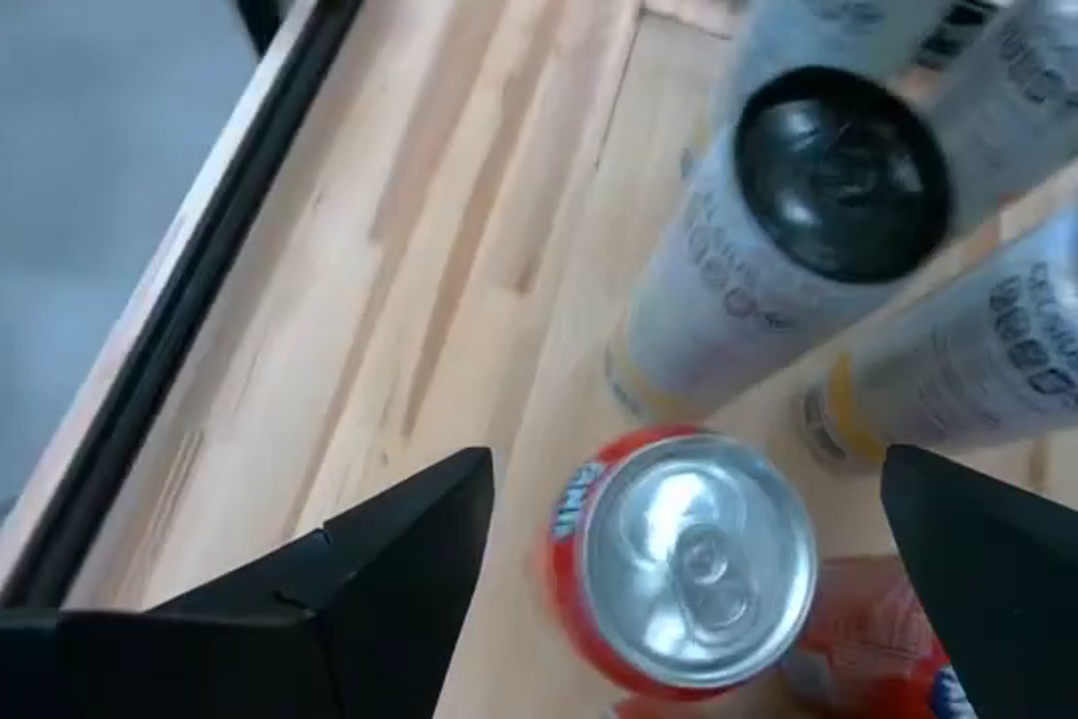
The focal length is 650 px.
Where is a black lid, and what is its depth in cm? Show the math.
Pixel: (841, 162)
Edges: (758, 91), (925, 258)
Size in pixels = sqrt((925 - 758)^2 + (258 - 91)^2) = 236 px
Physical size ≈ 5.2 cm
Depth = focal length * physical size / size in pixels = 650 * 5.2 / 236 = 14.3 cm
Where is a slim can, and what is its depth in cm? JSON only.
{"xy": [1067, 68], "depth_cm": 19.1}
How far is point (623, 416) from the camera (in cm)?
27.5
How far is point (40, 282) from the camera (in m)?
1.168
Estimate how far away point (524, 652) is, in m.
0.242
